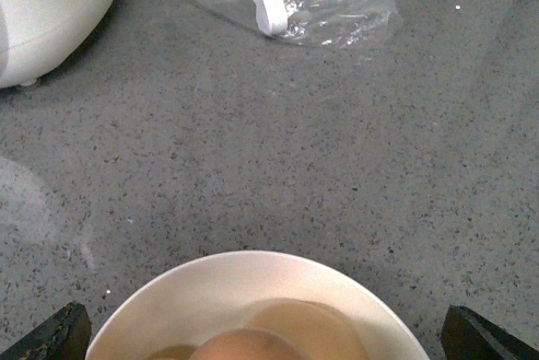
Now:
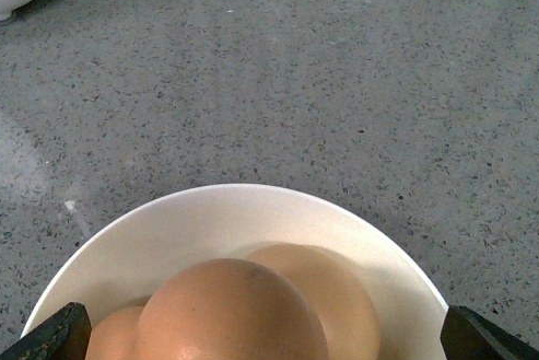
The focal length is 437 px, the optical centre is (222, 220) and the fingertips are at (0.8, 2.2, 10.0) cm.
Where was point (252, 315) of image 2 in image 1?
out of view
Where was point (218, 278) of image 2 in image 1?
[242, 349]
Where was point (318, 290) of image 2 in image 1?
[320, 345]
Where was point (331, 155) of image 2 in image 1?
[329, 212]
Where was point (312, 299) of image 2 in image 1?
[314, 354]
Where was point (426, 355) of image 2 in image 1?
out of view
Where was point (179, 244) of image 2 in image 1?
[197, 302]
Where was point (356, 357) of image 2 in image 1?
out of view
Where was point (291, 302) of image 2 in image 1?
out of view
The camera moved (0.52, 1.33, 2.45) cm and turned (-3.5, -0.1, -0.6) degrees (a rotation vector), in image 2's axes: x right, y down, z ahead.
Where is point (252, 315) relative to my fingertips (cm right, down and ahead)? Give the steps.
In image 1: out of view, so can't triangulate
Depth by eye ~ 8.2 cm
Right of the camera = (x - centre x) * depth / focal length = (252 - 222) * 8.2 / 437 = 0.6 cm
Down from the camera = (y - centre y) * depth / focal length = (315 - 220) * 8.2 / 437 = 1.8 cm
Offset = (right, down, depth) - fingertips = (0.6, 1.8, 8.2) - (0.8, 2.2, 10.0) = (-0.2, -0.4, -1.8) cm
Between the fingers? maybe
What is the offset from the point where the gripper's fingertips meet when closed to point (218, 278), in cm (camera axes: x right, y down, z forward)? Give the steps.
In image 1: (242, 349)
Lens distortion: small
Without the rotation = (242, 349) rotated by (3.5, 0.1, 0.6) degrees = (241, 321)
Disparity in y = 321 - 278 = 43 px
Pixels from centre = 321 - 220 = 101 px
Depth = (focal length * move down - pixels from centre * move ahead) / disparity = (437 * 1.33 - 101 * 2.45) / 43 = (581.21 - 247.45) / 43 = 333.76 / 43 = 7.8 cm
Right of the camera = (x - centre x) * depth / focal length = (218 - 222) * 7.8 / 437 = -0.1 cm
Down from the camera = (y - centre y) * depth / focal length = (278 - 220) * 7.8 / 437 = 1.0 cm
Offset = (right, down, depth) - fingertips = (-0.1, 1.0, 7.8) - (0.8, 2.2, 10.0) = (-0.9, -1.2, -2.2) cm
Between the fingers? no
